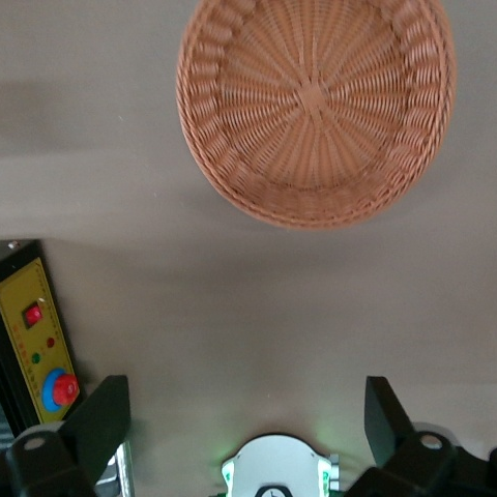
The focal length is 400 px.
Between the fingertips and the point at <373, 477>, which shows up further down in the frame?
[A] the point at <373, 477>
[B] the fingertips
A

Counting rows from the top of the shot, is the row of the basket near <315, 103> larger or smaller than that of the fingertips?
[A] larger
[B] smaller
B

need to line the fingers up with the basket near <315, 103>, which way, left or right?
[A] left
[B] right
B

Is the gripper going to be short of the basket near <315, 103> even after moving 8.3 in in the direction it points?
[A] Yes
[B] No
A

